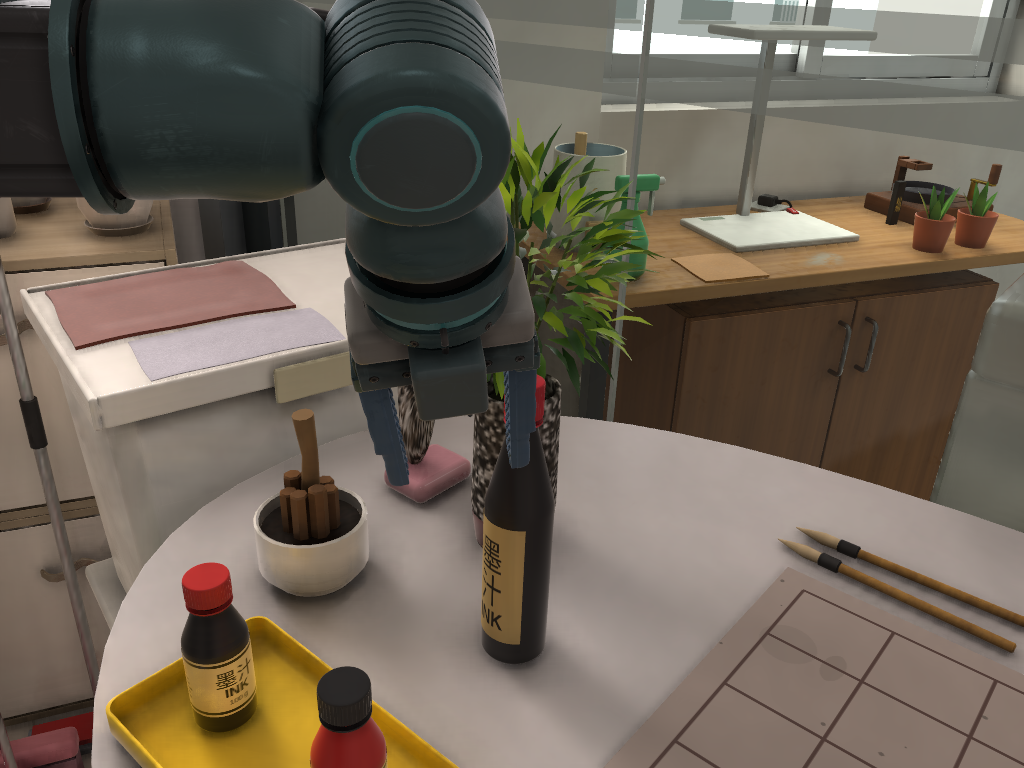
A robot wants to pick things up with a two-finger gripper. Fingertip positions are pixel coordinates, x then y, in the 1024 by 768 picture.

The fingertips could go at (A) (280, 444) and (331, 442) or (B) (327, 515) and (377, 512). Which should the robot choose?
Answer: A

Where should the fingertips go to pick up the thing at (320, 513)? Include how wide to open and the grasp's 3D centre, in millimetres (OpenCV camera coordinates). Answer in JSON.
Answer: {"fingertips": [[281, 451], [329, 446]], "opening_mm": 39, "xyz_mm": [-170, 54, 704]}

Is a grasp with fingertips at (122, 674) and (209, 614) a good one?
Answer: No

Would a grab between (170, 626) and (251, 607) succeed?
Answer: Yes

